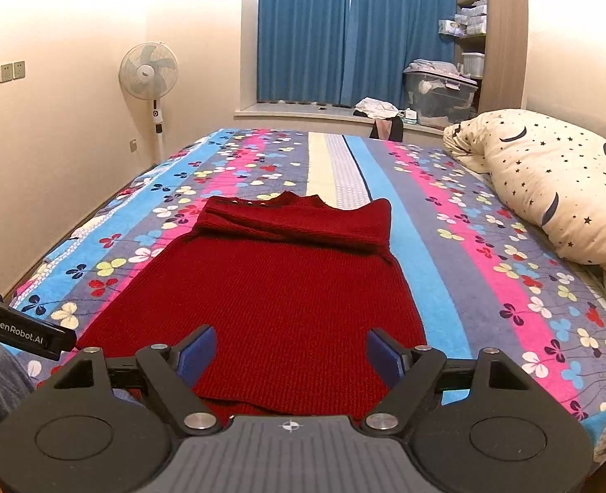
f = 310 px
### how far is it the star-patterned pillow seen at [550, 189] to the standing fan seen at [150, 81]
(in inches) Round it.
~89 inches

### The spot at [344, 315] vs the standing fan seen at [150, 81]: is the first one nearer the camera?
Yes

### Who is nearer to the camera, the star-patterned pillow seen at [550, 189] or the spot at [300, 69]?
The star-patterned pillow seen at [550, 189]

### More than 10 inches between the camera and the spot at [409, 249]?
Yes

